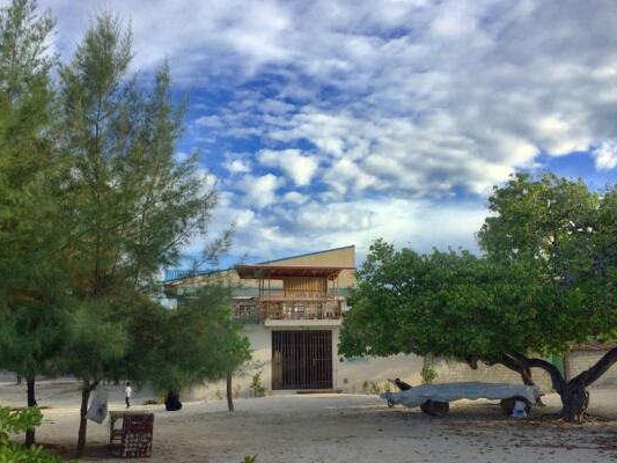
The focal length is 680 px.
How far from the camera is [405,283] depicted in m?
16.1

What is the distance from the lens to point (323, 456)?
37.1ft

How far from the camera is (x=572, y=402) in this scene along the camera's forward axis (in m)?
16.2

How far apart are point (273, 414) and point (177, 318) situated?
8.19 meters

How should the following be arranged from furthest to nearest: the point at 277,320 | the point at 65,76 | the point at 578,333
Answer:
1. the point at 277,320
2. the point at 578,333
3. the point at 65,76

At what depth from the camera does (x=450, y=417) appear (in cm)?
1741

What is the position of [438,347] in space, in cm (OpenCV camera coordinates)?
(306, 275, 1593)

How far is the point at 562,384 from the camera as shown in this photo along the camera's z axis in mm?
16619

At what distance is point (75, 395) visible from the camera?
27.6 metres

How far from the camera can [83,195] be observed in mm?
10794

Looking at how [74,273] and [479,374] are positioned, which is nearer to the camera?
[74,273]

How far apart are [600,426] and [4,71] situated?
1388cm

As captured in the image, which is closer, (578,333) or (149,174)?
(149,174)

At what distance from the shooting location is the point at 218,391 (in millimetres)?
25246

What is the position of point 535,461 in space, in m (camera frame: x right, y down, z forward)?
(3.56, 3.61, 10.56)

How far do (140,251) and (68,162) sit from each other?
179 centimetres

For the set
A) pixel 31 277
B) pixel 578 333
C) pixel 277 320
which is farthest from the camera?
pixel 277 320

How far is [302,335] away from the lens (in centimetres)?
2624

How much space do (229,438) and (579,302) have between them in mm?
7830

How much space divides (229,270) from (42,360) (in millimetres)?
3471

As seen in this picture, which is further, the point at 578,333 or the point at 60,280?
the point at 578,333

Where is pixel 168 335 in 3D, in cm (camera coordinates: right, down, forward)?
(-229, 170, 1112)

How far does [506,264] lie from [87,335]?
10072 mm
